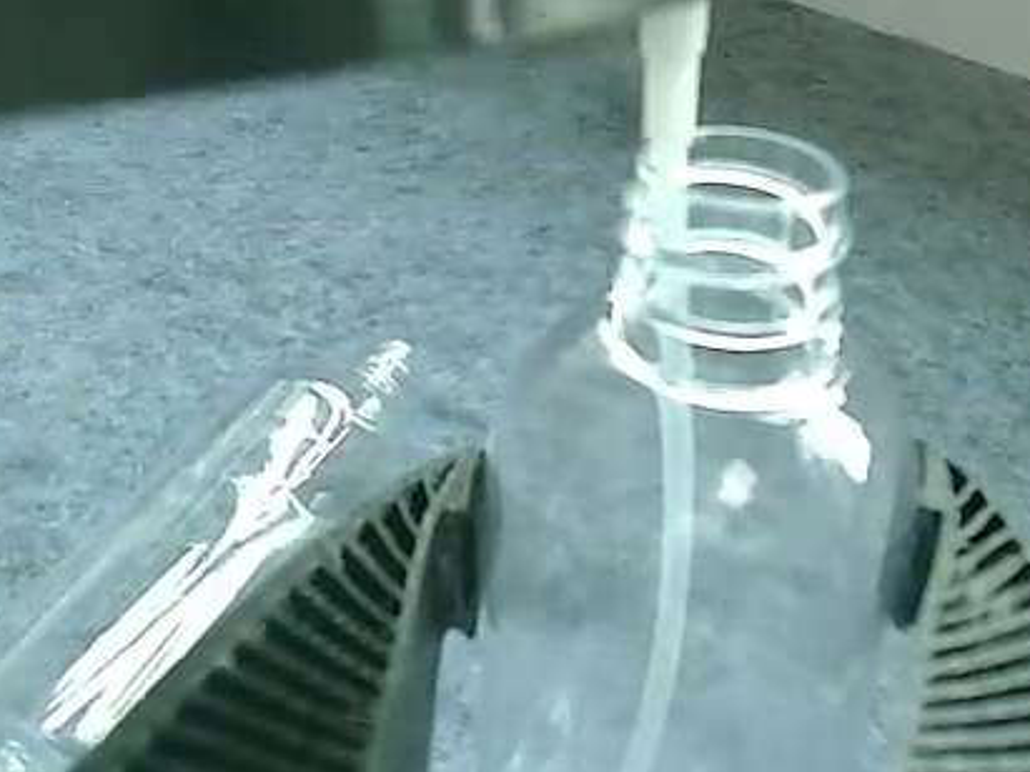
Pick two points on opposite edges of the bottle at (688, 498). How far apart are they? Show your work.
True span ≈ 4.2 cm
Endpoints: (493, 484), (903, 515)
Span in pixels = √((903 - 493)² + (515 - 484)²) = 411 px
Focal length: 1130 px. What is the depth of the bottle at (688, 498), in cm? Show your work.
Depth = focal length × true span / span in pixels = 1130 × 4.2 / 411 = 11.5 cm
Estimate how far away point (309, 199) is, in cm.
34.6
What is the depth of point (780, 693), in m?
0.114
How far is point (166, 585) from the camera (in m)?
0.232
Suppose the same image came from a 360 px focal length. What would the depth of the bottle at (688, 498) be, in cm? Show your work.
Depth = focal length × true span / span in pixels = 360 × 4.2 / 411 = 3.7 cm
